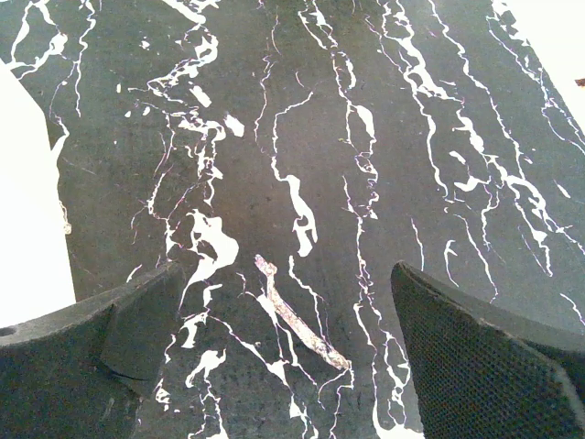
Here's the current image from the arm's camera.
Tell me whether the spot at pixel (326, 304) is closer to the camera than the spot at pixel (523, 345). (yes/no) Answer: no
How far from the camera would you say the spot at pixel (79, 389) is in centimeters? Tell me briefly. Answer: 7.6 cm from the camera.
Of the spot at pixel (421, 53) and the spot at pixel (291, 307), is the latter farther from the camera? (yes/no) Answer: no
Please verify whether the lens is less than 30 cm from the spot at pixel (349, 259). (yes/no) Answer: yes
